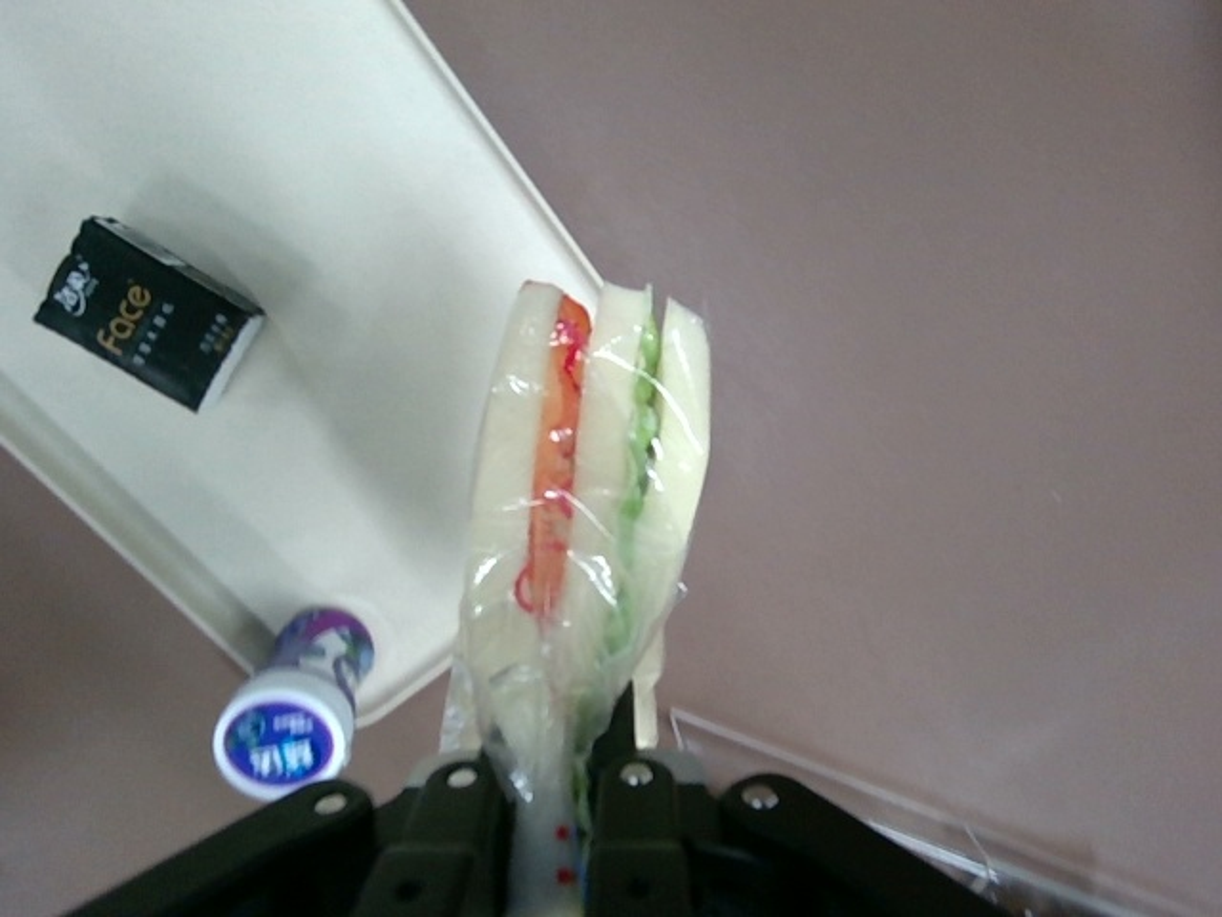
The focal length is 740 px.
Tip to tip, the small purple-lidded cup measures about 9cm.
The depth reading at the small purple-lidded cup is 31cm.
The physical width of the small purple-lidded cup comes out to 5cm.
